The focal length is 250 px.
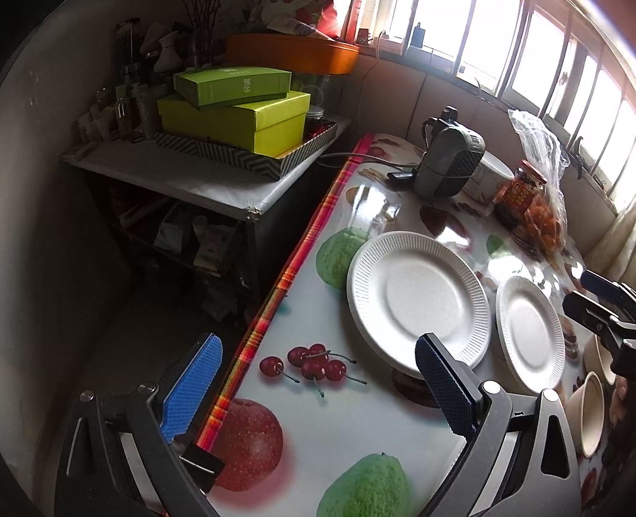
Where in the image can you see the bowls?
(588,414)

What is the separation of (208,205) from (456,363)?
0.331 meters

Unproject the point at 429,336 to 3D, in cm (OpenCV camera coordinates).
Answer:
(5.2, 3.2, 10.1)

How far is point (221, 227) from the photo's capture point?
1.769ft

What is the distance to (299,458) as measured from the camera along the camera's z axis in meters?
0.141

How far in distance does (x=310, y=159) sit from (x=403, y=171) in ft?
0.538

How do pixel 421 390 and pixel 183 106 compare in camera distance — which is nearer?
pixel 421 390

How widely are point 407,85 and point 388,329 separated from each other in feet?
1.991

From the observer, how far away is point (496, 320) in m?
0.236

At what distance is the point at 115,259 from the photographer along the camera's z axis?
2.310 feet

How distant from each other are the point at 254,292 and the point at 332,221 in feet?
0.954

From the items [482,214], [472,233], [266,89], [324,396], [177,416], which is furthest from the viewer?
[482,214]

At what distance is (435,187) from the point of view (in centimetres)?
32.4

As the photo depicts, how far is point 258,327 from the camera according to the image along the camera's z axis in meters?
0.203

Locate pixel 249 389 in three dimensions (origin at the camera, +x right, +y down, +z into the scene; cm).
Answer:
(-5.2, 9.5, 16.9)

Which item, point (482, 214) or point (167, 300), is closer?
point (482, 214)

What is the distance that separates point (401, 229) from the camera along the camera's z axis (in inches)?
12.02

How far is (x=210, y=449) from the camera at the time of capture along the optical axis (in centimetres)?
13.3
